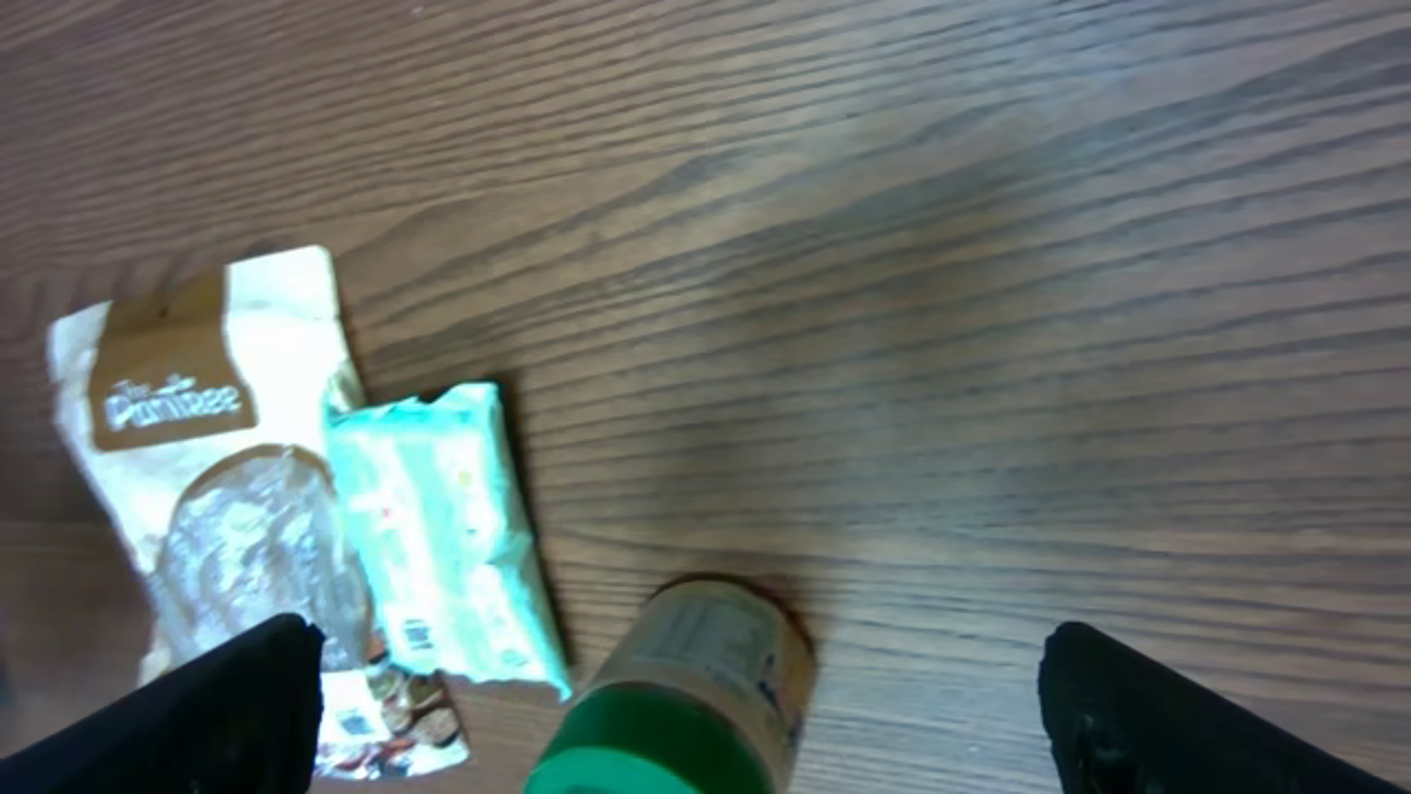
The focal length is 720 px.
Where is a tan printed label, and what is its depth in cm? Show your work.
Position in the image: (168, 393)
Opposite edges: (144, 297), (177, 439)
Size in the image = sqrt((177 - 144)^2 + (439 - 297)^2) = 146 px
Physical size ≈ 6.0 cm
Depth = focal length * physical size / size in the image = 720 * 6.0 / 146 = 29.6 cm
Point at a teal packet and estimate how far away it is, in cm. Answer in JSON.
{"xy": [419, 453], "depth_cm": 24.1}
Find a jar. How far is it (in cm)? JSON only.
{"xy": [684, 724], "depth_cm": 18.3}
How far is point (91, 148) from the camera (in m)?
0.29
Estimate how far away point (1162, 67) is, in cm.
16.8
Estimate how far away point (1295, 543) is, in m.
0.19
